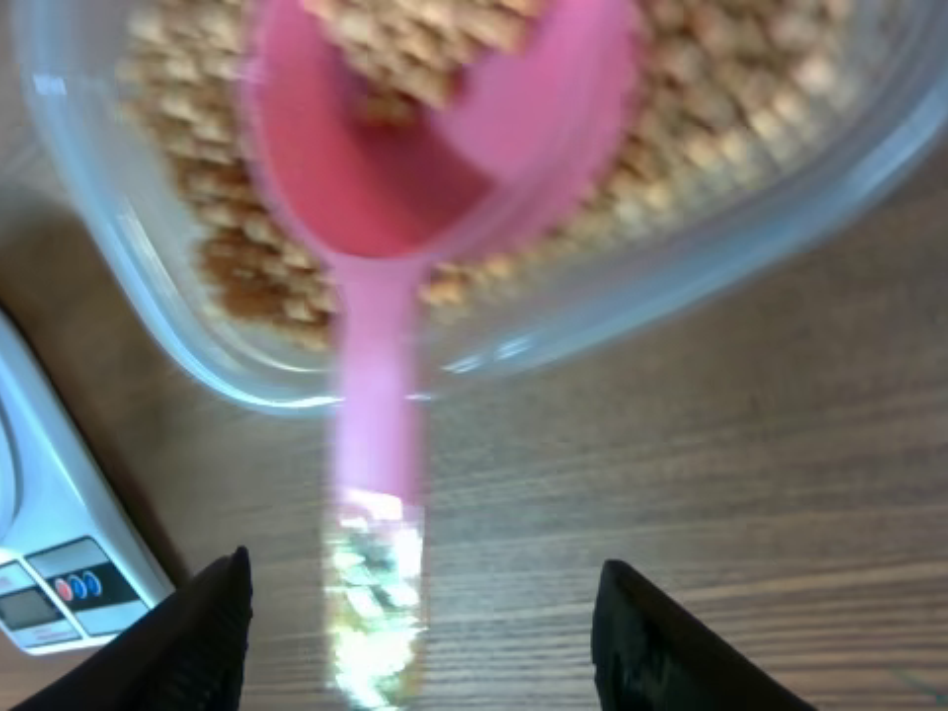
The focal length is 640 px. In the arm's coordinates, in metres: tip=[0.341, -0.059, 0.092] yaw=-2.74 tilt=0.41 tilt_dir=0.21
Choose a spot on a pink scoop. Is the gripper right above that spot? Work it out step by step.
Pink scoop: at (401, 198)
Going straight down, the gripper lands at: (567, 363)
Gap right in the picture ≈ -0.026 m
Gap up in the picture ≈ 0.050 m
Picture right, in the arm's axes = (cos(yaw), sin(yaw)) = (cos(-2.74), sin(-2.74)) = (-0.920, -0.391)
Picture up, in the arm's axes = (-sin(yaw), cos(yaw)) = (0.391, -0.920)
Move = gap right × picture right + gap up × picture up = -0.026 × (-0.920, -0.391) + 0.050 × (0.391, -0.920) = (0.043, -0.036) m
Target = tip + move = (0.341, -0.059) + (0.043, -0.036) = (0.384, -0.095) m
Length of the move = √(0.043² + (-0.036)²) = 0.056 m
Lined up (within 0.02 m)? 0.056 ≥ 0.02, so no
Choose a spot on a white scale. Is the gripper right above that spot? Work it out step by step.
White scale: at (64, 575)
Going straight down, the gripper lands at: (567, 363)
Gap right in the picture ≈ -0.232 m
Gap up in the picture ≈ -0.145 m
Picture right, in the arm's axes = (cos(yaw), sin(yaw)) = (cos(-2.74), sin(-2.74)) = (-0.920, -0.391)
Picture up, in the arm's axes = (-sin(yaw), cos(yaw)) = (0.391, -0.920)
Move = gap right × picture right + gap up × picture up = -0.232 × (-0.920, -0.391) + (-0.145) × (0.391, -0.920) = (0.157, 0.224) m
Target = tip + move = (0.341, -0.059) + (0.157, 0.224) = (0.498, 0.165) m
Length of the move = √(0.157² + 0.224²) = 0.274 m
Lined up (within 0.02 m)? 0.274 ≥ 0.02, so no
